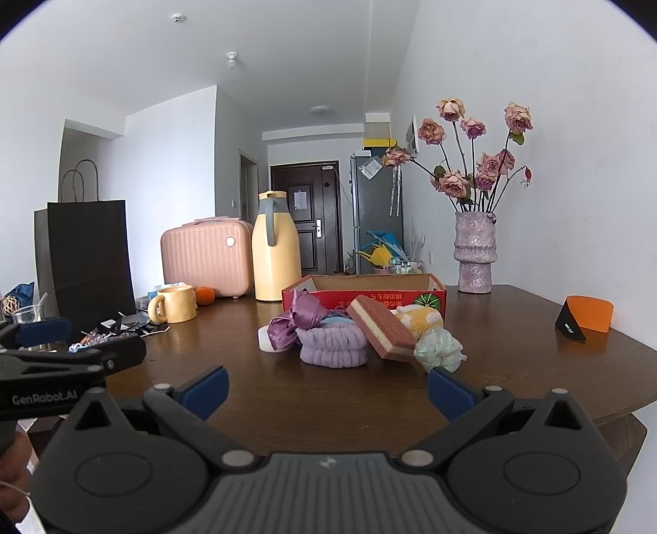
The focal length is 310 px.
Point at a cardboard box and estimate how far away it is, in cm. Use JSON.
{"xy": [402, 293], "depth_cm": 58.1}
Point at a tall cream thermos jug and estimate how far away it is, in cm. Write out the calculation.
Position in the image: (277, 256)
Edges: (252, 247), (299, 244)
Size in the image = √((299 − 252)² + (247 − 244)²) = 47 px
Physical size ≈ 13.5 cm
Depth = focal length × physical size / size in the image = 310 × 13.5 / 47 = 89.0 cm
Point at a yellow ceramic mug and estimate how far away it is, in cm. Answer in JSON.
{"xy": [174, 304], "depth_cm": 66.6}
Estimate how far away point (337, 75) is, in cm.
270.0
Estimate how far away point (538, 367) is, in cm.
35.5
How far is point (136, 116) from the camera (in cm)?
273.7
